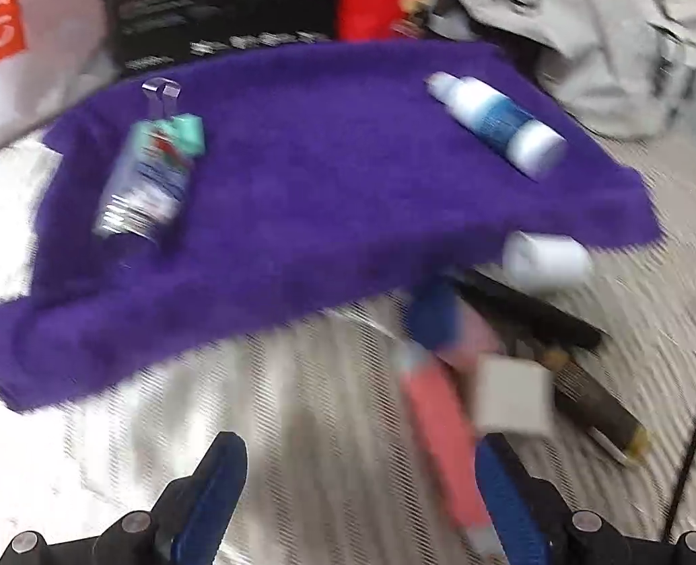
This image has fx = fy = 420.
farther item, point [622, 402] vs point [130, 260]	point [130, 260]
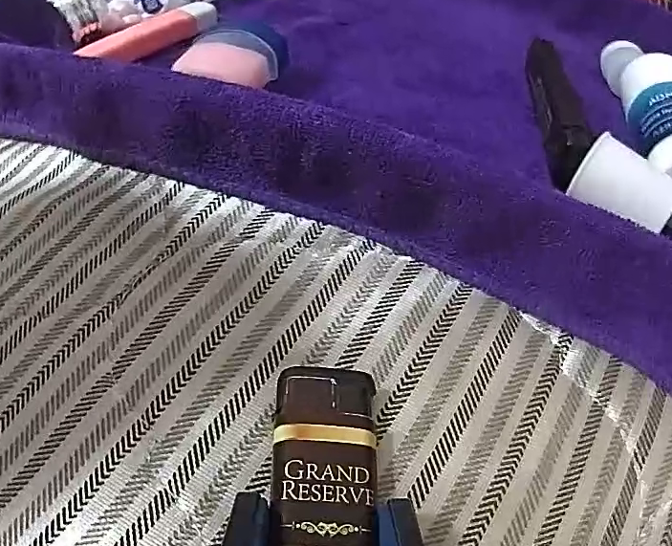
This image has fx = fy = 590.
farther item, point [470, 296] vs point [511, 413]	point [470, 296]
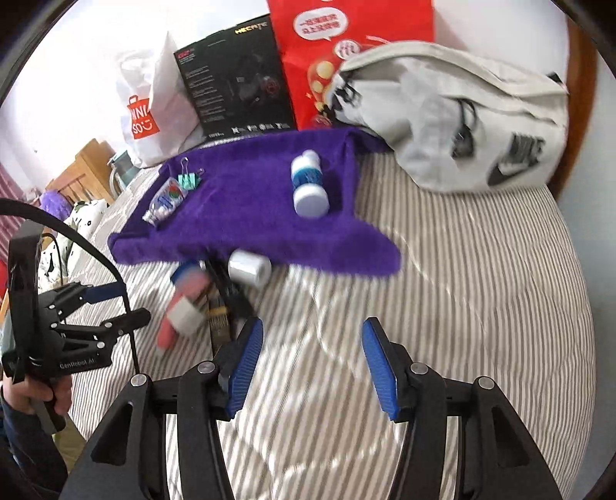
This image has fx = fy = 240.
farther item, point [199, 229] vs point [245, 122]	point [245, 122]
